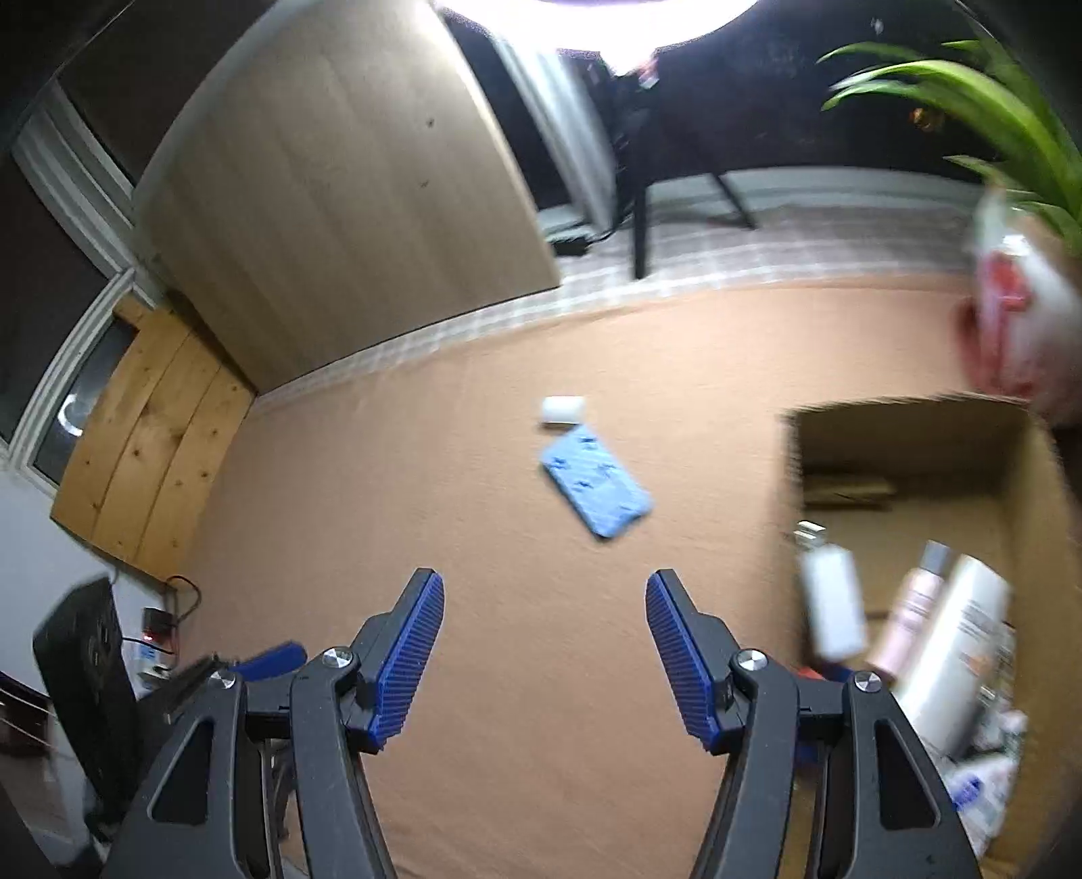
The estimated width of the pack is 0.041m.
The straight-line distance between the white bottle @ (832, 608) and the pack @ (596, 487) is 0.156m.
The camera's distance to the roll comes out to 0.293m.
